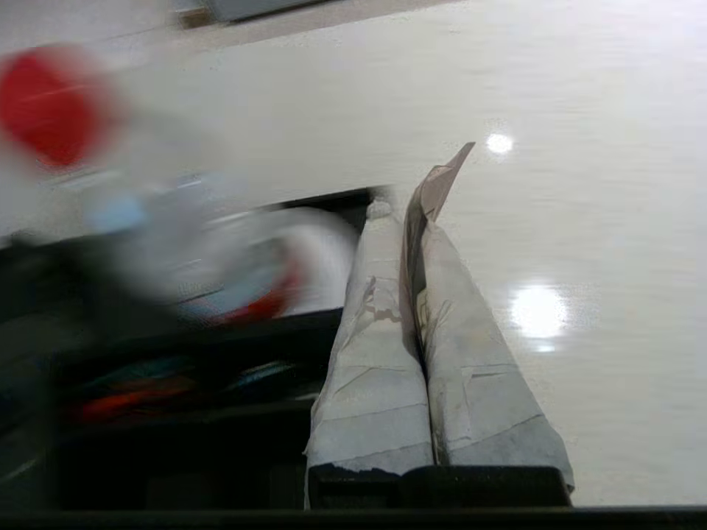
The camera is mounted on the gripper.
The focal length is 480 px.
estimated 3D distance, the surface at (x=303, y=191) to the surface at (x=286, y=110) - 0.08 m.
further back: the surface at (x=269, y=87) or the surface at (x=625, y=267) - The surface at (x=269, y=87).
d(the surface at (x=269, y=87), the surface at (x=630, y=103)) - 0.28 m.
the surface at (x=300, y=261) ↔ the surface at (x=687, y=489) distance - 0.25 m.
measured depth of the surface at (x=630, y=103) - 0.32 m.
